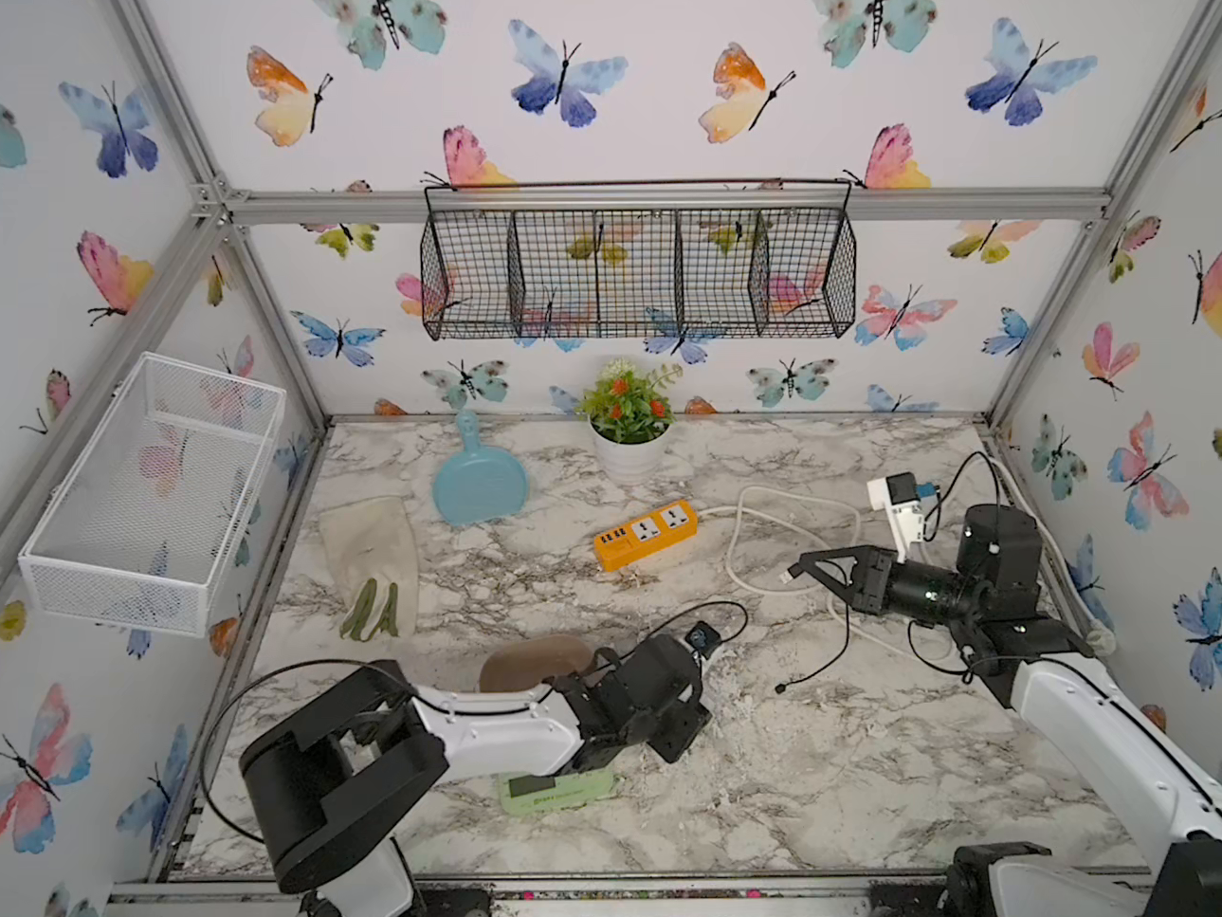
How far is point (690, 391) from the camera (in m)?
1.229
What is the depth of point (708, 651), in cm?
78.6
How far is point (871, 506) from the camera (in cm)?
74.2
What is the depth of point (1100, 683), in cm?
55.0
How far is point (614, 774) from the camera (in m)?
0.846
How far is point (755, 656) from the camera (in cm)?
95.5
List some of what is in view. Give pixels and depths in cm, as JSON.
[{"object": "blue plastic dustpan", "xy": [475, 485], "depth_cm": 113.1}, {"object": "beige cloth glove", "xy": [366, 540], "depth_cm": 106.4}, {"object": "potted plant white pot", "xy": [627, 464], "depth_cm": 110.3}]
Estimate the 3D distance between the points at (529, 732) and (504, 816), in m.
0.325
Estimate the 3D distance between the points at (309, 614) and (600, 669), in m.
0.503
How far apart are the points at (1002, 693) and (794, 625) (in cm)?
39.1
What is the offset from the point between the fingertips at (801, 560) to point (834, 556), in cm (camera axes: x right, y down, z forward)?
2.9, -0.8, -2.6
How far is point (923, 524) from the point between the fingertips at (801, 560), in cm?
13.1
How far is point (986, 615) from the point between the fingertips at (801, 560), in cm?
19.4
